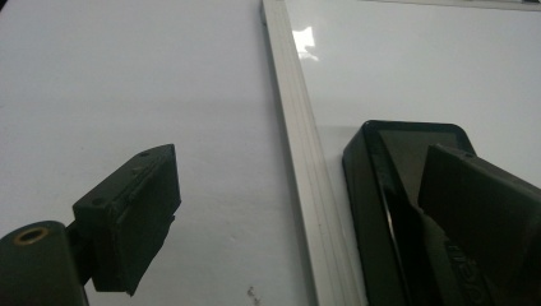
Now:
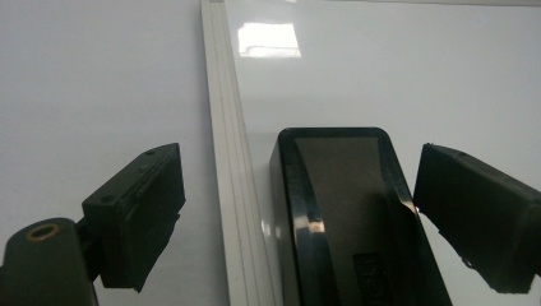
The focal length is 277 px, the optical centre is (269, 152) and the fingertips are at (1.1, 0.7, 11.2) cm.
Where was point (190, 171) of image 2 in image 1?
[260, 159]
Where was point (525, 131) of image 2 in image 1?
out of view
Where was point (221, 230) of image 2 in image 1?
[300, 214]
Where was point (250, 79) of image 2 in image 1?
[315, 78]
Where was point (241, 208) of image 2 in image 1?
[317, 195]
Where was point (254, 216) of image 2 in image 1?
[330, 203]
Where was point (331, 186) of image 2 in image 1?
[418, 177]
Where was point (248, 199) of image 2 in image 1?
[323, 187]
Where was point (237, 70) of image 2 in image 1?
[303, 70]
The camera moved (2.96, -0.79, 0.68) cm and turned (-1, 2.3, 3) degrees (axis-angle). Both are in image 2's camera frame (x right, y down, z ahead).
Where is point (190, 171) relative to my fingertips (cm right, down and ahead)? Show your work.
Same point in image 1: (260, 159)
Lens distortion: small
With the camera's turn undone = (260, 159) rotated by (1, -2.3, -3) degrees = (249, 155)
Shift in x = 249 − 190 = 59 px
Pixels from centre = 249 − 269 = -20 px
Depth = (focal length × move right − pixels from centre × move ahead) ÷ shift = (277 × 2.96 − (-20) × 0.68) ÷ 59 = (819.92 − (-13.6)) ÷ 59 = 833.52 ÷ 59 = 14.1 cm
Right of the camera = (x − centre x) × depth ÷ focal length = (190 − 269) × 14.1 ÷ 277 = -4.0 cm
Down from the camera = (y − centre y) × depth ÷ focal length = (171 − 152) × 14.1 ÷ 277 = 1.0 cm
From the fingertips = (right, down, depth) − fingertips = (-4.0, 1.0, 14.1) − (1.1, 0.7, 11.2) = (-5.1, 0.3, 2.9) cm
Would closing now pinch that exact spot? no
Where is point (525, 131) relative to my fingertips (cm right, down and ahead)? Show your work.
Same point in image 1: out of view, so can't triangulate
Depth ≈ 17.8 cm
Right of the camera ≈ 16.6 cm
Down from the camera ≈ -1.3 cm
From the fingertips = (right, down, depth) − fingertips = (16.6, -1.3, 17.8) − (1.1, 0.7, 11.2) = (15.5, -2.0, 6.6) cm
Would closing now pinch that exact spot? no
